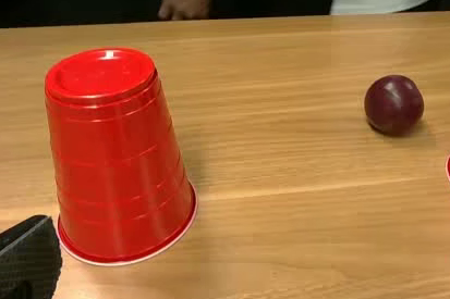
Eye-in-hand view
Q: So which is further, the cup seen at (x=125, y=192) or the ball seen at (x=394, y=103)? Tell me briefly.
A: The ball is the farther one.
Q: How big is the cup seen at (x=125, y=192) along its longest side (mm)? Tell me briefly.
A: My estimate is 135 millimetres.
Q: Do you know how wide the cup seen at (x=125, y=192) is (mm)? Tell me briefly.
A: I'd say 74 millimetres.
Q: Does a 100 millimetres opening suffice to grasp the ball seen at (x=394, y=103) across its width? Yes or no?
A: yes
